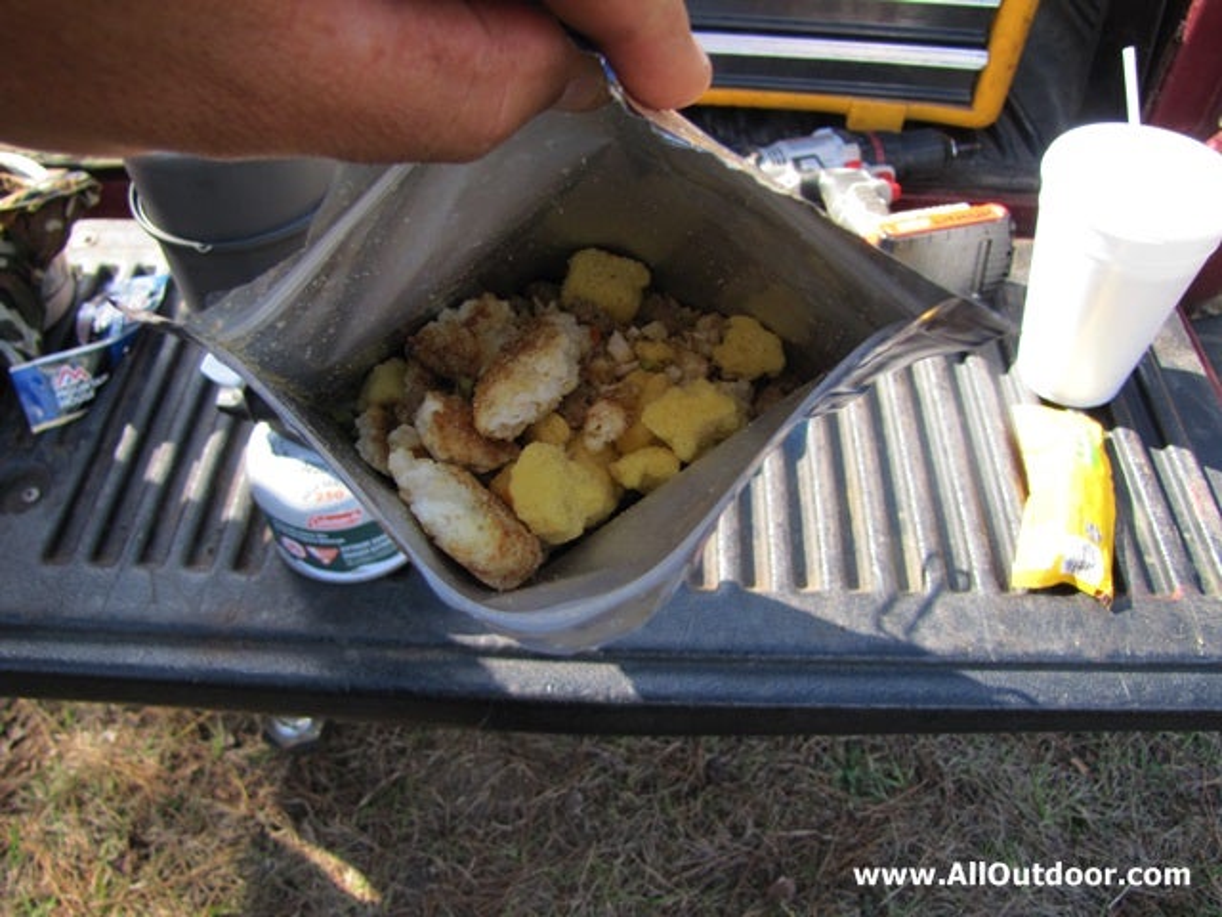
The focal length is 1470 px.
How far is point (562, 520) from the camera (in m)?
0.31
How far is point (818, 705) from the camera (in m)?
0.38
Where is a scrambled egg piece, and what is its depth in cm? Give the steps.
Location: (558, 493)
Edge pixels: (510, 470), (610, 514)
Apparent span = √((610 - 510)² + (514 - 470)²) = 109 px
True span ≈ 2.3 cm
Distance = focal length × true span / apparent span = 1470 × 2.3 / 109 = 31.0 cm
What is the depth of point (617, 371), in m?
0.34
